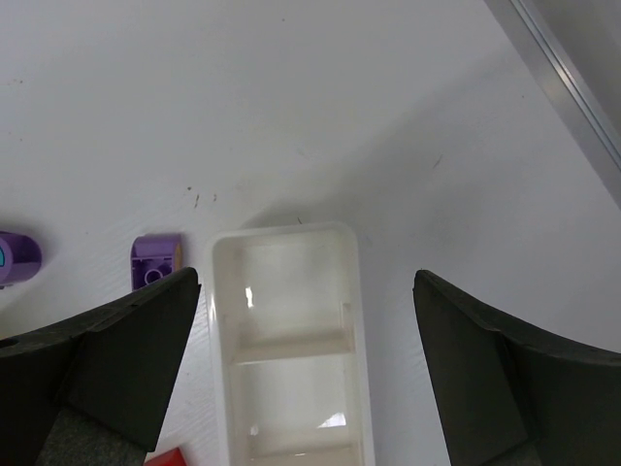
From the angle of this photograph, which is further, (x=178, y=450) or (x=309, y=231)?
(x=178, y=450)

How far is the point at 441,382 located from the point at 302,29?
291 mm

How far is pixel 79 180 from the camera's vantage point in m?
0.297

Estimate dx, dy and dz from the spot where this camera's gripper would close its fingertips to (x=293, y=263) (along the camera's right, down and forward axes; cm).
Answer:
(-1.4, 0.7, 15.2)

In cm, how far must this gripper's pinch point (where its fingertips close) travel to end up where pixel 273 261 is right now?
15.5

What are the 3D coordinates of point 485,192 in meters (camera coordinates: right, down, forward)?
(0.138, -0.031, 0.314)

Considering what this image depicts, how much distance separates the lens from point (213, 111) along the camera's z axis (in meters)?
0.304

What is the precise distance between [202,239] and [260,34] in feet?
0.566

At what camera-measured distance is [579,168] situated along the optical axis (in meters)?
0.319

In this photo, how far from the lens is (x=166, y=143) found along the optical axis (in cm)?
30.2

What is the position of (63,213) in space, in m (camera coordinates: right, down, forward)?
(-0.200, -0.013, 0.296)

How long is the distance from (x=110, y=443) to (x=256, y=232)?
16.1cm

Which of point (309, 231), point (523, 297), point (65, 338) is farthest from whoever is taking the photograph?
point (523, 297)

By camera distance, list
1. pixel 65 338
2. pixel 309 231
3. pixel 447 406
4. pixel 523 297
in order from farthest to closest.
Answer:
pixel 523 297 → pixel 309 231 → pixel 447 406 → pixel 65 338

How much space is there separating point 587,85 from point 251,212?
307 millimetres

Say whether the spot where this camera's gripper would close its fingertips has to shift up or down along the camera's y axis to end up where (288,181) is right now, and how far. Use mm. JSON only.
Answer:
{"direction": "up", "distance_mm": 58}

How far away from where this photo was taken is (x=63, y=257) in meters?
0.294

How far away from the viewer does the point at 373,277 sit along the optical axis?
1.007 feet

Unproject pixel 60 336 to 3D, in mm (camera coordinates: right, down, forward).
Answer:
(-56, 23, 81)

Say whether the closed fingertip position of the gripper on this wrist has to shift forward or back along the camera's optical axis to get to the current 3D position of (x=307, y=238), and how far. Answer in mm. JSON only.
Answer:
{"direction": "forward", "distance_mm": 144}

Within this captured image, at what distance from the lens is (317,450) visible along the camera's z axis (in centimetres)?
29.4

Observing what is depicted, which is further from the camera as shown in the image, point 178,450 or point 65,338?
point 178,450

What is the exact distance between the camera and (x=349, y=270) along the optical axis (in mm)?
248

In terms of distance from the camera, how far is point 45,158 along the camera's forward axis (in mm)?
296

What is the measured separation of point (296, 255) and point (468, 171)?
0.158 metres

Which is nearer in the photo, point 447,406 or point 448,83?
point 447,406

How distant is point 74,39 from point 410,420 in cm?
40.7
